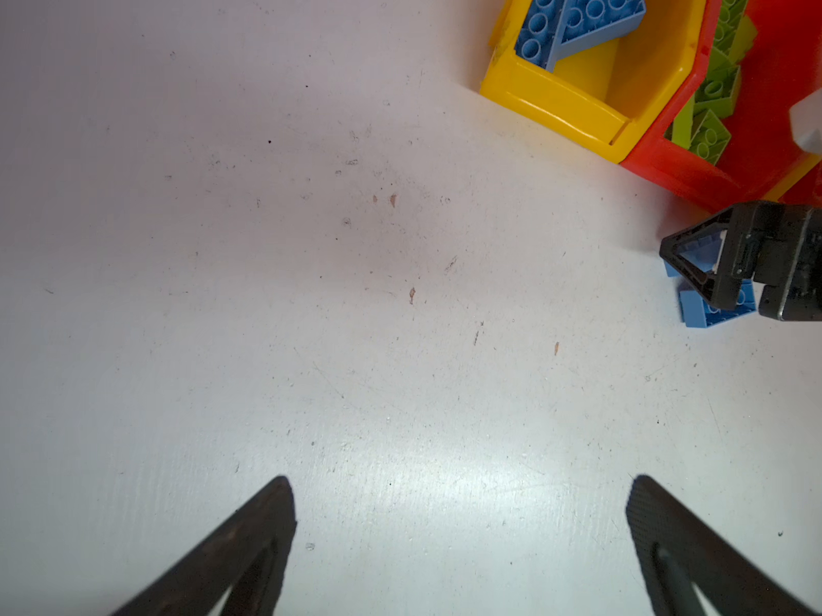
With respect to the gripper tips, the lateral displacement of the blue lego near (566, 26) is 0.082 meters to the right.
In the gripper frame, the vertical correction needed to align with the blue lego near (566, 26) is 0.144 meters up.
Along the gripper's pointing direction, the blue lego near (566, 26) lies ahead of the fingertips by 0.251 meters.
